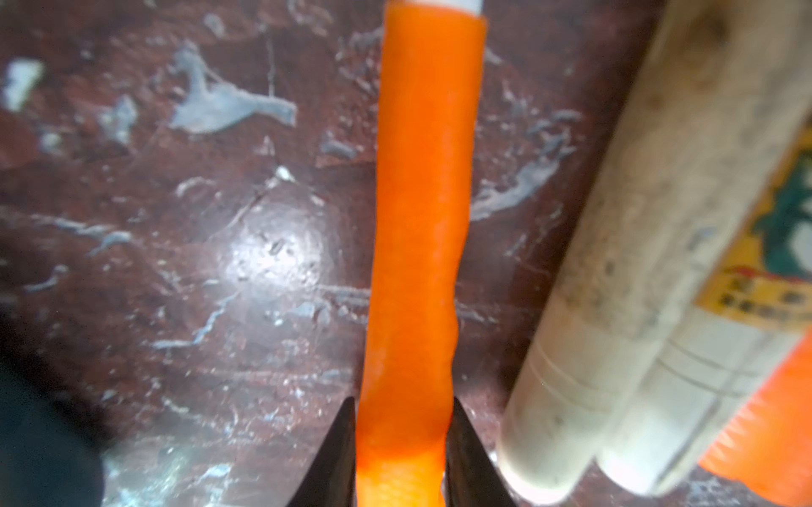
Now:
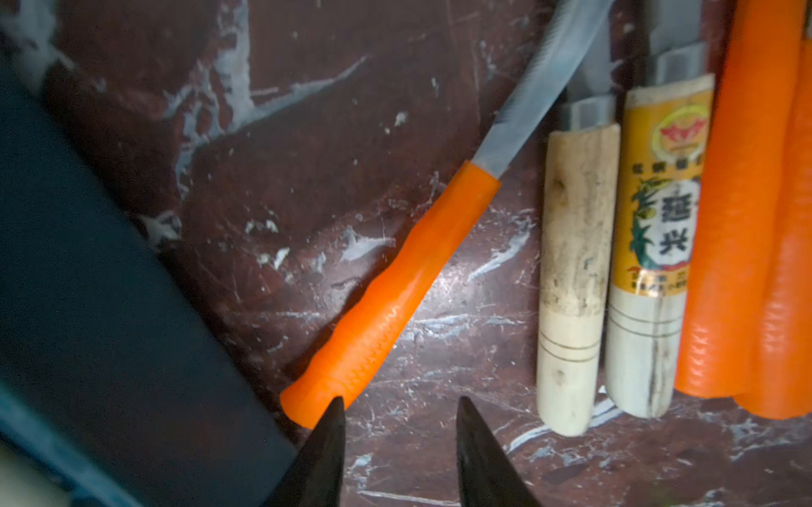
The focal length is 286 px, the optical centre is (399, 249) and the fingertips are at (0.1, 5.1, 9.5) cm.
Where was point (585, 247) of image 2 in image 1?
[711, 202]
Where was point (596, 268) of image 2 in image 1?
[709, 253]
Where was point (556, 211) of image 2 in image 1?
[672, 106]
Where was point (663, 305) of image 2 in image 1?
[768, 346]
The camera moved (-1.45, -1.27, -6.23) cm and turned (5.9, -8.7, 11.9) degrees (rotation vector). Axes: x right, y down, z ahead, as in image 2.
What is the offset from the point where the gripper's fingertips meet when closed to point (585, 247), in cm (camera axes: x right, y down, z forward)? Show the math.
Same point in image 1: (711, 202)
Lens distortion: small
Corrected for the turn = (711, 202) rotated by (-5.9, 8.7, -11.9) degrees = (797, 146)
Disparity in x = 797 − 585 = 212 px
Pixels from centre = 797 − 399 = 398 px
Depth = (focal length × move right − pixels from centre × move ahead) ÷ disparity = (286 × (-1.45) − 398 × (-6.23)) ÷ 212 = (-414.7 − (-2479.54)) ÷ 212 = 2064.84 ÷ 212 = 9.7 cm
Right of the camera = (x − centre x) × depth ÷ focal length = (585 − 399) × 9.7 ÷ 286 = 6.3 cm
Down from the camera = (y − centre y) × depth ÷ focal length = (247 − 249) × 9.7 ÷ 286 = -0.1 cm
From the fingertips = (right, down, depth) − fingertips = (6.3, -0.1, 9.7) − (0.1, 5.1, 9.5) = (6.2, -5.2, 0.2) cm
Between the fingers? no
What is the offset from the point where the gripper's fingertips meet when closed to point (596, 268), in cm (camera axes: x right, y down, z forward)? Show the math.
Same point in image 1: (709, 253)
Lens distortion: small
Corrected for the turn = (709, 253) rotated by (-5.9, 8.7, -11.9) degrees = (816, 204)
Disparity in x = 816 − 596 = 220 px
Pixels from centre = 816 − 399 = 417 px
Depth = (focal length × move right − pixels from centre × move ahead) ÷ disparity = (286 × (-1.45) − 417 × (-6.23)) ÷ 220 = (-414.7 − (-2597.91)) ÷ 220 = 2183.21 ÷ 220 = 9.9 cm
Right of the camera = (x − centre x) × depth ÷ focal length = (596 − 399) × 9.9 ÷ 286 = 6.8 cm
Down from the camera = (y − centre y) × depth ÷ focal length = (268 − 249) × 9.9 ÷ 286 = 0.7 cm
From the fingertips = (right, down, depth) − fingertips = (6.8, 0.7, 9.9) − (0.1, 5.1, 9.5) = (6.7, -4.4, 0.4) cm
Between the fingers? no
